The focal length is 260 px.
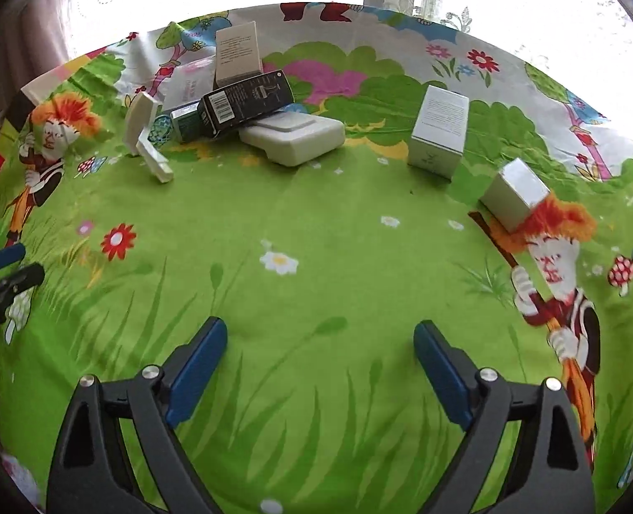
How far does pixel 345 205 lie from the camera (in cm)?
16.8

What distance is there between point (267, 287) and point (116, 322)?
0.319 ft

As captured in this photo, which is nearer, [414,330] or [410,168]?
[414,330]

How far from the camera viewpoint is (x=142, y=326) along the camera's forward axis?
0.378ft

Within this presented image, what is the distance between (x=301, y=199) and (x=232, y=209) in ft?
0.15

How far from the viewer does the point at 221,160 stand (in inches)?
7.85

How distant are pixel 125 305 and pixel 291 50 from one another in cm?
33.0

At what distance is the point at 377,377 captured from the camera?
0.11 m

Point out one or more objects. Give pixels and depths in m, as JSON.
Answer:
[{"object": "tall white box", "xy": [440, 128], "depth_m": 0.166}, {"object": "black box", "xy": [247, 100], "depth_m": 0.191}, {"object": "cream case", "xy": [294, 137], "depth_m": 0.173}, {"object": "small white box", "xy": [513, 193], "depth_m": 0.139}]

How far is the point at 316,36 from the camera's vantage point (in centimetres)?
23.8

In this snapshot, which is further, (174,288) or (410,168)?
(410,168)

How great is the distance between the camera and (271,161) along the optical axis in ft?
0.64

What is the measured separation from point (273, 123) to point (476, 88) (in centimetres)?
23.6

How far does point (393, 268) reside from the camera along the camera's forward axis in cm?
14.1

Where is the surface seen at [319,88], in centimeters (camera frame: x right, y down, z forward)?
(0.3, -19.1, 24.6)

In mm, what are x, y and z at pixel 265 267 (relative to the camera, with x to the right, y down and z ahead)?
(-28, 6, 140)

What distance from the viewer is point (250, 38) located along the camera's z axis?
0.681 ft

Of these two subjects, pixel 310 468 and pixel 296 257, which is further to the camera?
pixel 296 257
